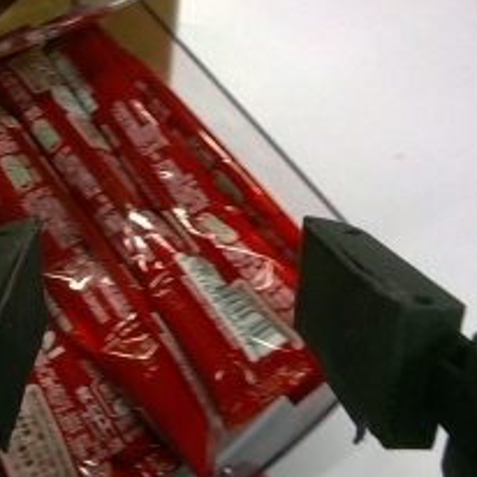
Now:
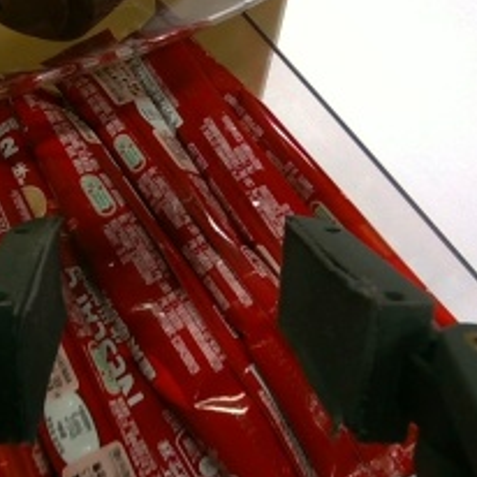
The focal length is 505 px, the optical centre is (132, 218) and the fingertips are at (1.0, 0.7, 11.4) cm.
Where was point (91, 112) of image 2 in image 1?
[12, 101]
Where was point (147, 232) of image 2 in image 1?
[62, 203]
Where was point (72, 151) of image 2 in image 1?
out of view
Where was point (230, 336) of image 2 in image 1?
[135, 288]
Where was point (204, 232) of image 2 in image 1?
[114, 201]
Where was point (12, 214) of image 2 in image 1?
out of view
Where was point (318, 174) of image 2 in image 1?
[217, 147]
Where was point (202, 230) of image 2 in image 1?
[112, 199]
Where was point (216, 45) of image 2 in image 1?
[127, 37]
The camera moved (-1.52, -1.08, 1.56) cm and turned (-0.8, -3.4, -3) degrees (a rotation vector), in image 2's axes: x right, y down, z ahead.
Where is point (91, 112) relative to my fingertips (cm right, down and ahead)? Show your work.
In image 1: (12, 101)
Lens distortion: small
Corrected for the turn = (12, 101) rotated by (0.8, 3.4, 3) degrees = (49, 90)
Shift in x = 49 - 91 = -42 px
Pixels from centre = 49 - 132 = -83 px
Depth = (focal length × move right - pixels from centre × move ahead) / shift = (505 × (-1.52) - (-83) × 1.56) / (-42) = (-767.6 - (-129.48)) / (-42) = -638.12 / (-42) = 15.2 cm
Right of the camera = (x - centre x) × depth / focal length = (91 - 132) × 15.2 / 505 = -1.2 cm
Down from the camera = (y - centre y) × depth / focal length = (112 - 218) × 15.2 / 505 = -3.2 cm
Offset = (right, down, depth) - fingertips = (-1.2, -3.2, 15.2) - (1.0, 0.7, 11.4) = (-2.2, -3.9, 3.8) cm
Between the fingers? no
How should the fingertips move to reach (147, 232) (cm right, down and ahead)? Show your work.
In image 1: (62, 203)
Lens distortion: small
Corrected for the turn = (62, 203) rotated by (0.8, 3.4, 3) degrees = (93, 193)
Shift in x = 93 - 147 = -54 px
Pixels from centre = 93 - 132 = -39 px
Depth = (focal length × move right - pixels from centre × move ahead) / shift = (505 × (-1.52) - (-39) × 1.56) / (-54) = (-767.6 - (-60.84)) / (-54) = -706.76 / (-54) = 13.1 cm
Right of the camera = (x - centre x) × depth / focal length = (147 - 132) × 13.1 / 505 = 0.4 cm
Down from the camera = (y - centre y) × depth / focal length = (232 - 218) × 13.1 / 505 = 0.4 cm
Offset = (right, down, depth) - fingertips = (0.4, 0.4, 13.1) - (1.0, 0.7, 11.4) = (-0.6, -0.3, 1.7) cm
Between the fingers? no
